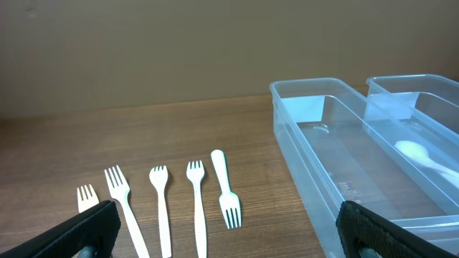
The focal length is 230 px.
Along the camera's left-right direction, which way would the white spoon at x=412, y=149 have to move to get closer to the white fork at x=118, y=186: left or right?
left
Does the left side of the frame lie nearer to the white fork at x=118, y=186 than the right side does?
yes
